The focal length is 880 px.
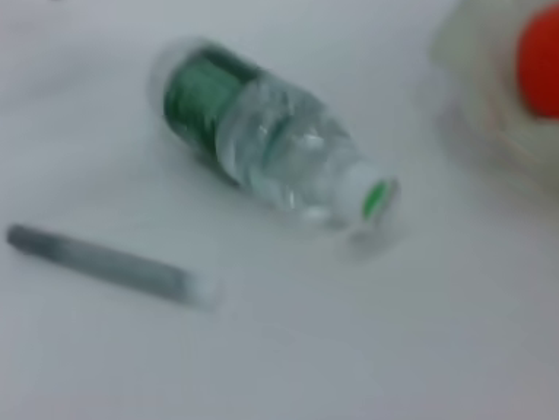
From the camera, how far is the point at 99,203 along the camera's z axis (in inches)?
19.93

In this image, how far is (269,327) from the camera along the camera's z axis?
1.363 feet

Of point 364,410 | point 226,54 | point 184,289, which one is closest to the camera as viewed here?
point 364,410

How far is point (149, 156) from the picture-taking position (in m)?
0.538

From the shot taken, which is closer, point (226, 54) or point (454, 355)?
point (454, 355)

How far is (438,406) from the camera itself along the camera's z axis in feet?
1.216

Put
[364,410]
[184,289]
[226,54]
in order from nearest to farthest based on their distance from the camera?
[364,410], [184,289], [226,54]

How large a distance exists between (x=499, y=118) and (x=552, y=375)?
167 mm

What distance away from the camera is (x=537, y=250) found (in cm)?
43.6

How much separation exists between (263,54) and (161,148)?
12.2cm

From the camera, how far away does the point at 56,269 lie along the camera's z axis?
0.465 m

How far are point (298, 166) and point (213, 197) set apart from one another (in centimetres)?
6.4

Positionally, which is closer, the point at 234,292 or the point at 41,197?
the point at 234,292

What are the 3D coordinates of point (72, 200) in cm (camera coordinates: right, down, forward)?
(-12.0, -0.6, 51.2)

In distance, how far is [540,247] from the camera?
1.436 feet

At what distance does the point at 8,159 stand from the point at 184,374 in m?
0.225

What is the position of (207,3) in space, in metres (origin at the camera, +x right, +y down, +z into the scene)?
(-0.056, -0.163, 0.694)

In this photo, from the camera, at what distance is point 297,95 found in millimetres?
472

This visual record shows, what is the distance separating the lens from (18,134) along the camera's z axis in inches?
22.62

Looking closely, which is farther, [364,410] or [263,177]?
[263,177]

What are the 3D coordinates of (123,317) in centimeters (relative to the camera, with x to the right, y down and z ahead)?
(-7.6, 5.2, 43.1)

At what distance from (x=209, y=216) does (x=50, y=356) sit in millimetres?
117

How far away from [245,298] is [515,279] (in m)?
0.129
